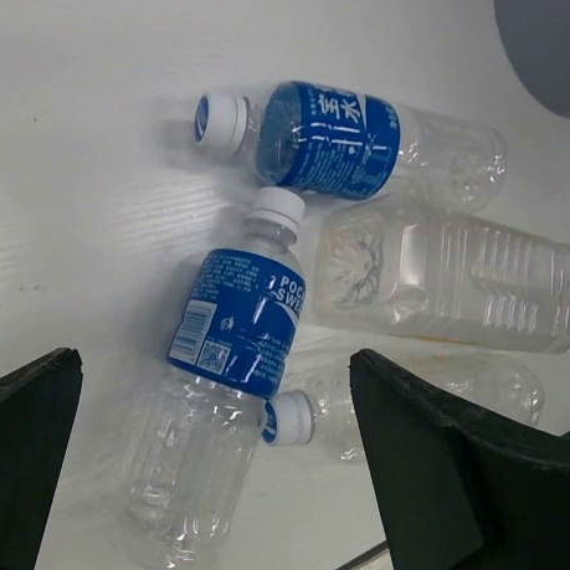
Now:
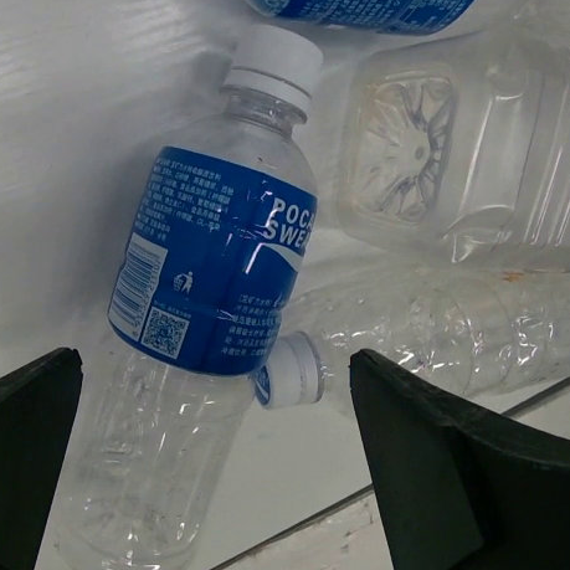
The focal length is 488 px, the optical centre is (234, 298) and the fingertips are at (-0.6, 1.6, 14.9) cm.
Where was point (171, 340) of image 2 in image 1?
[218, 362]
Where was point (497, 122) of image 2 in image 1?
[407, 240]
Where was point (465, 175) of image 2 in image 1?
[393, 270]
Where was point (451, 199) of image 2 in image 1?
[387, 284]
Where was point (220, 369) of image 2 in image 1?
[248, 387]
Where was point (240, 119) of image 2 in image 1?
[257, 237]
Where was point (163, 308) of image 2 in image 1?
[213, 341]
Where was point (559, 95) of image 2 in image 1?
[439, 227]
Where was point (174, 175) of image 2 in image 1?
[221, 262]
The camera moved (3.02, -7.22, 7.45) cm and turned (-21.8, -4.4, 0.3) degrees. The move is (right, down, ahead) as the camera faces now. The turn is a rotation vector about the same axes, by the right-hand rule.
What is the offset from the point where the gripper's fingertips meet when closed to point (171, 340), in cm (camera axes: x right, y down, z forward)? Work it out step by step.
In image 1: (218, 362)
Lens distortion: small
With the camera's turn undone = (218, 362) rotated by (21.8, 4.4, -0.3) degrees = (256, 173)
Shift in y = 173 − 340 = -167 px
Pixels from centre = 173 − 298 = -125 px
Depth = (focal length × move down − pixels from centre × move ahead) / shift = (488 × (-7.22) − (-125) × 7.45) / (-167) = (-3523.36 − (-931.25)) / (-167) = -2592.11 / (-167) = 15.5 cm
Right of the camera = (x − centre x) × depth / focal length = (171 − 234) × 15.5 / 488 = -2.0 cm
Down from the camera = (y − centre y) × depth / focal length = (340 − 298) × 15.5 / 488 = 1.3 cm
Offset = (right, down, depth) − fingertips = (-2.0, 1.3, 15.5) − (-0.6, 1.6, 14.9) = (-1.4, -0.3, 0.6) cm
Between the fingers? maybe
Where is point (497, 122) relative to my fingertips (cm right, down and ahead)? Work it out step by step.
In image 1: (407, 240)
Lens distortion: small
With the camera's turn undone = (407, 240) rotated by (21.8, 4.4, -0.3) degrees = (477, 25)
Shift in y = 25 − 122 = -97 px
Pixels from centre = 25 − 298 = -273 px
Depth = (focal length × move down − pixels from centre × move ahead) / shift = (488 × (-7.22) − (-273) × 7.45) / (-97) = (-3523.36 − (-2033.85)) / (-97) = -1489.51 / (-97) = 15.4 cm
Right of the camera = (x − centre x) × depth / focal length = (497 − 234) × 15.4 / 488 = 8.3 cm
Down from the camera = (y − centre y) × depth / focal length = (122 − 298) × 15.4 / 488 = -5.6 cm
Offset = (right, down, depth) − fingertips = (8.3, -5.6, 15.4) − (-0.6, 1.6, 14.9) = (8.9, -7.2, 0.5) cm
Between the fingers? no
